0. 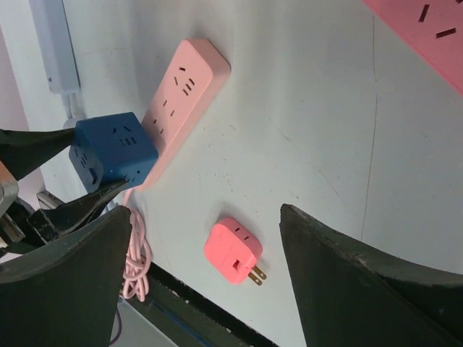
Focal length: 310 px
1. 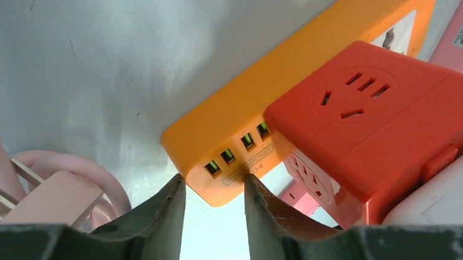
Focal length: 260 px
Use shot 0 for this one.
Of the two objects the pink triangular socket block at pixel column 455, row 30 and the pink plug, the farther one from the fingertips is the pink plug.
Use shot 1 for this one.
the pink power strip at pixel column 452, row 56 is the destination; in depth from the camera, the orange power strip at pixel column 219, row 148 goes farther
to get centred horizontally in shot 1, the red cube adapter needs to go left.
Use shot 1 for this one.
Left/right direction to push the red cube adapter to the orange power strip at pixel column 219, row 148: left.
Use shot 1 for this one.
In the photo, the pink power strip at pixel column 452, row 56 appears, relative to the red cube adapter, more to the right.
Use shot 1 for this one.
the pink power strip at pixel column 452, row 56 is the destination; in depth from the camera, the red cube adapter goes farther
